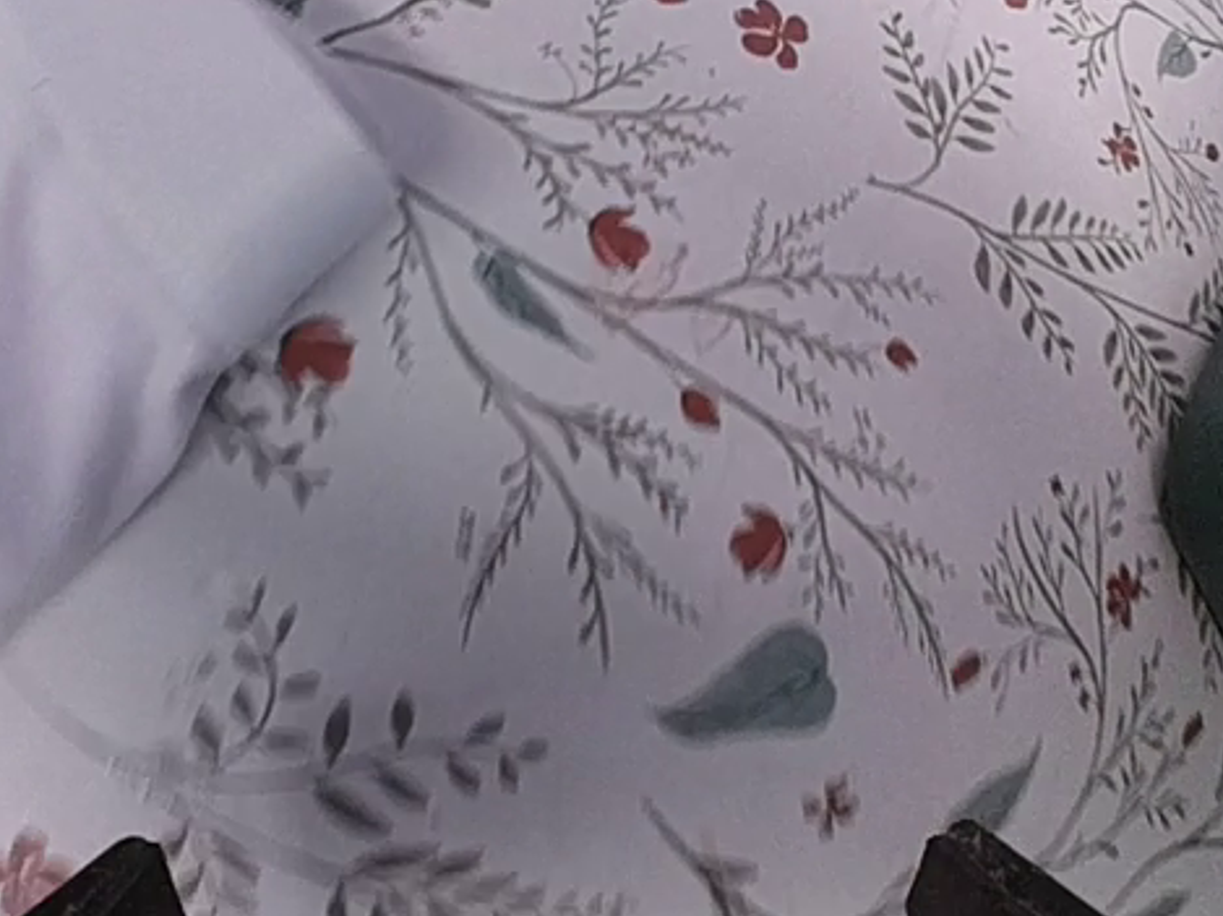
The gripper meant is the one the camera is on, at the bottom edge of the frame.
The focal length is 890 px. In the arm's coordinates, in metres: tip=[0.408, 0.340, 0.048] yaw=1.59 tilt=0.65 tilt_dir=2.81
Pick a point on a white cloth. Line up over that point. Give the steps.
White cloth: pixel (19, 202)
Going straight down, the gripper lands at: (490, 820)
Offset right in the image ≈ -0.075 m
Offset up in the image ≈ 0.094 m
Image right, in the arm's axes = (cos(yaw), sin(yaw)) = (cos(1.59), sin(1.59)) = (-0.019, 1.000)
Image up, in the arm's axes = (-sin(yaw), cos(yaw)) = (-1.000, -0.019)
Move = offset right × image right + offset up × image up = -0.075 × (-0.019, 1.000) + 0.094 × (-1.000, -0.019) = (-0.093, -0.077) m
Goal = tip + move = (0.408, 0.340) + (-0.093, -0.077) = (0.315, 0.263) m
Length of the move = √((-0.093)² + (-0.077)²) = 0.121 m
Lined up to begin with (within 0.02 m)? 0.121 ≥ 0.02, so no
